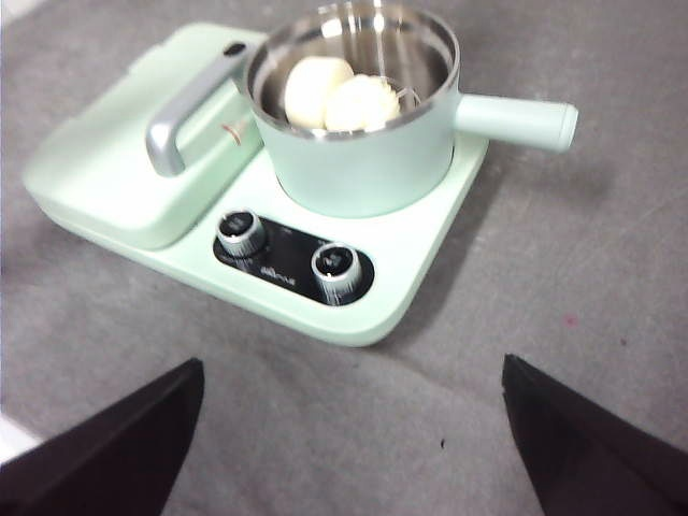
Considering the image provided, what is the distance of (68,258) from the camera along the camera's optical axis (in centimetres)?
46.5

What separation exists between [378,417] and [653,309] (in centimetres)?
21.5

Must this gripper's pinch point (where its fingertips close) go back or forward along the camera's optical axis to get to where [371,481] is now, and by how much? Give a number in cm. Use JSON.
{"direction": "forward", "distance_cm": 19.1}

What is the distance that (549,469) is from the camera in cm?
9.8

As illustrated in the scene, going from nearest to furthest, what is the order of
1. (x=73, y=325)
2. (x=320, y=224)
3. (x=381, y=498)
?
1. (x=381, y=498)
2. (x=320, y=224)
3. (x=73, y=325)

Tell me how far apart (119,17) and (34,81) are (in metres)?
0.17

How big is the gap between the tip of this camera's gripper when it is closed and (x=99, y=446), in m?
0.06

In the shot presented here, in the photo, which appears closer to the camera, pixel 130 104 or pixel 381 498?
pixel 381 498

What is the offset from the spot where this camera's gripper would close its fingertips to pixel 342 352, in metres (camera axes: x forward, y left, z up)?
(0.246, 0.009, -0.043)

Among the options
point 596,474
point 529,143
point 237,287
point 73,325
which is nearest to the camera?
point 596,474

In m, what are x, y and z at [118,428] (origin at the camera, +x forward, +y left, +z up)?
(0.087, 0.042, -0.031)

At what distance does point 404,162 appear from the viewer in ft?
1.11

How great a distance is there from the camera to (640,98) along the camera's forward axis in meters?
0.49

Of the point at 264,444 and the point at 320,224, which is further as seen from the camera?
the point at 320,224

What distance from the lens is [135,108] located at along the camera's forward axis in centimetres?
44.0

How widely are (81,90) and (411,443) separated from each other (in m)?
0.61

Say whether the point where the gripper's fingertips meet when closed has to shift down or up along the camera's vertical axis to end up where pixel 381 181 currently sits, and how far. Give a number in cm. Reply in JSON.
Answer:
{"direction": "up", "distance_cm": 8.3}

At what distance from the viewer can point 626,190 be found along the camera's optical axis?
0.42 metres

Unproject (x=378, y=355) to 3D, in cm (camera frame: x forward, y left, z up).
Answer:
(36.3, -2.0, -7.4)

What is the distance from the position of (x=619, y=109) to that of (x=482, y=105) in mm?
234

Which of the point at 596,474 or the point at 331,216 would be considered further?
the point at 331,216

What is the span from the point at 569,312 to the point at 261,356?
23.5 centimetres

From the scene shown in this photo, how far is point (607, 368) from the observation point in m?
0.34

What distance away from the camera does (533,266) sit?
391 mm

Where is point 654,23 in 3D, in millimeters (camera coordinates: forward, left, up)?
(557, -347, 269)

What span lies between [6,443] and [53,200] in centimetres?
19.0

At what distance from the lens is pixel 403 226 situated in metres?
0.36
